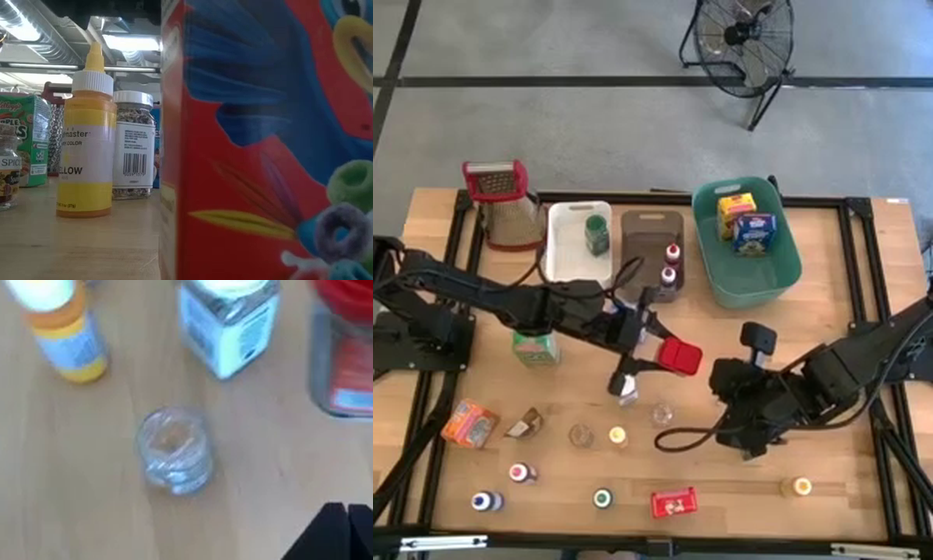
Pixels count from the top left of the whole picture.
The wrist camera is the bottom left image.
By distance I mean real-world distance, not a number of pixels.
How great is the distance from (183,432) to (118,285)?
0.481 ft

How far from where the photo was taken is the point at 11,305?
0.365 meters

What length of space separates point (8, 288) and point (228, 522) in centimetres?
21.3

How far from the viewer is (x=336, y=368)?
99mm

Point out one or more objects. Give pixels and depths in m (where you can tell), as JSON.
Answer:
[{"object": "small clear jar", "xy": [177, 452]}, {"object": "yellow squeeze bottle", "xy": [58, 313], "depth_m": 0.271}]

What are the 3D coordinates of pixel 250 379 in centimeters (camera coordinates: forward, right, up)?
(34.1, 4.3, 2.7)

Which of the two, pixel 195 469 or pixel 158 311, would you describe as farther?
pixel 158 311

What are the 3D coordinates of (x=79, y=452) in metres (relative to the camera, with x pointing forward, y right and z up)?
(0.328, -0.062, -0.020)

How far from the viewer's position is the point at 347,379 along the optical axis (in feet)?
0.335

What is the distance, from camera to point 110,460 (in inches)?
12.81

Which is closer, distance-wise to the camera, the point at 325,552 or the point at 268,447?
the point at 325,552

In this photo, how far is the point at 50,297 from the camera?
0.262 metres

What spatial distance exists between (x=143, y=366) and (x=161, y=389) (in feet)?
0.067

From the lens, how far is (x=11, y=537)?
31.2 cm

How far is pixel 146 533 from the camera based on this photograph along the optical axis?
1.013ft

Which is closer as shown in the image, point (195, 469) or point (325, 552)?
point (325, 552)

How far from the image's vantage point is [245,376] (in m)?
0.342

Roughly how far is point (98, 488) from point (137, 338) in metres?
0.104
